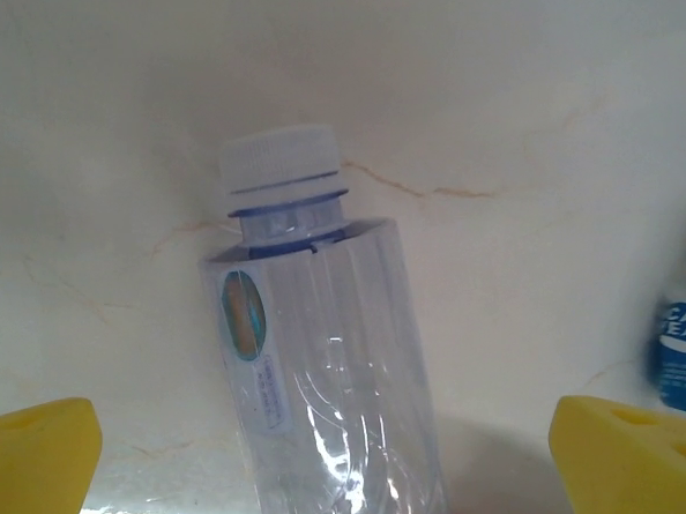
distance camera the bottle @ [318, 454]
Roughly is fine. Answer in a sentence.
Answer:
The camera sees the bottle @ [318, 454] at a depth of 16 centimetres.
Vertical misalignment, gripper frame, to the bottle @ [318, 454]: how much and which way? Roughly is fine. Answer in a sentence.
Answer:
The up/down offset of the bottle @ [318, 454] from the tool axis, in the gripper's frame, is 6 centimetres down.
